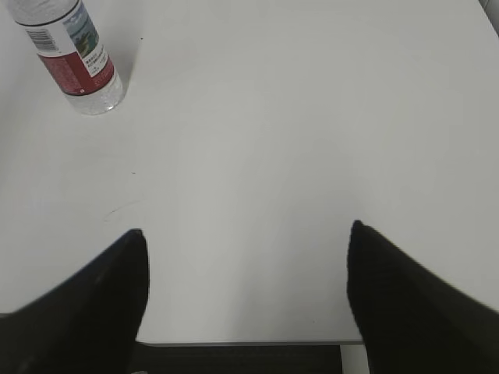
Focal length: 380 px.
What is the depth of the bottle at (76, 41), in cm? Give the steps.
Real size ≈ 6.2 cm
Endpoints: (44, 64), (96, 29)
Size in pixels = √((96 − 44)² + (64 − 29)²) = 63 px
Distance = focal length × real size ÷ size in pixels = 380 × 6.2 ÷ 63 = 37.4 cm
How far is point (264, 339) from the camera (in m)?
0.311
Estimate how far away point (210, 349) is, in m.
0.318
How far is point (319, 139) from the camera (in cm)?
41.5
